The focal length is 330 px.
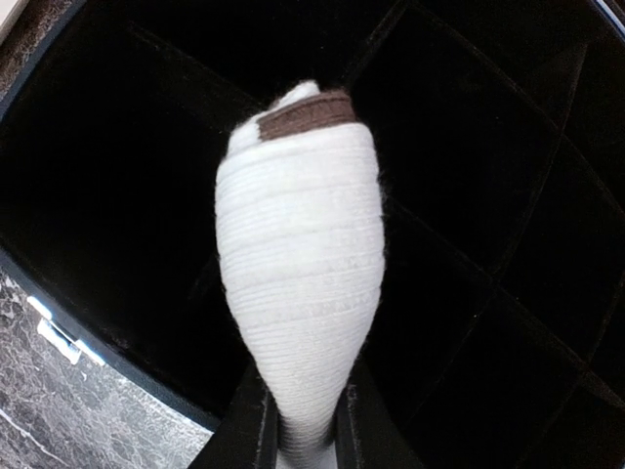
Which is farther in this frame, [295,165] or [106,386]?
[106,386]

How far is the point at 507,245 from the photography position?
4.78 inches

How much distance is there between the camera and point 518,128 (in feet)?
0.397

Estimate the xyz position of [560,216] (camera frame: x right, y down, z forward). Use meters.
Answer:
(0.119, -0.009, 0.123)

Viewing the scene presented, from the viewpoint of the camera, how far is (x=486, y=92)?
4.72 inches

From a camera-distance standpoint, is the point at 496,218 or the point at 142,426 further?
the point at 142,426

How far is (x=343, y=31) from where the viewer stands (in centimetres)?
11.5

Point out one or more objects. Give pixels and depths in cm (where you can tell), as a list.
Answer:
- thin dividers (458, 265)
- cream sock (302, 254): 5.6 cm

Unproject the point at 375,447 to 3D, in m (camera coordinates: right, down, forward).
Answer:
(0.012, 0.035, 0.046)

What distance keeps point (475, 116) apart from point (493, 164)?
0.069 ft

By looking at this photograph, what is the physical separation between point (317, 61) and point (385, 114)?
0.108 ft

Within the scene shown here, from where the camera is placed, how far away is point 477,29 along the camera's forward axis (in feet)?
0.386

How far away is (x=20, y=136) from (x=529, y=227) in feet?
0.655

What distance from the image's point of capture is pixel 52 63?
7.9cm

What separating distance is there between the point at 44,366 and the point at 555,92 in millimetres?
308

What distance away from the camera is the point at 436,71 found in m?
0.118

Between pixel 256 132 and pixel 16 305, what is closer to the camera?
pixel 256 132

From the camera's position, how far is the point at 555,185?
12.3 cm
